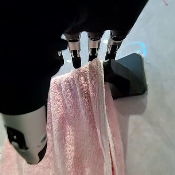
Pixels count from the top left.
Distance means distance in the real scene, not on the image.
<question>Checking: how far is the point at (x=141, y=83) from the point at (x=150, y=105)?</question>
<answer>approximately 1.6 inches</answer>
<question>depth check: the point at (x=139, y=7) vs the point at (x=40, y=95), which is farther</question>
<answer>the point at (x=139, y=7)</answer>
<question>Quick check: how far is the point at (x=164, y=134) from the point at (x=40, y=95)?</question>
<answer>approximately 7.5 inches</answer>
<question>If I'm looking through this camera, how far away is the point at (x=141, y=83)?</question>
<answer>approximately 8.1 inches</answer>
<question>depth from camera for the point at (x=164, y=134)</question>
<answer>approximately 6.7 inches</answer>
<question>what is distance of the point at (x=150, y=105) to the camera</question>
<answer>approximately 7.6 inches</answer>
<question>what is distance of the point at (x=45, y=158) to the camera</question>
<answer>approximately 7.5 inches</answer>
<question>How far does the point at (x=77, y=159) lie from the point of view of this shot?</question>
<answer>approximately 6.8 inches</answer>
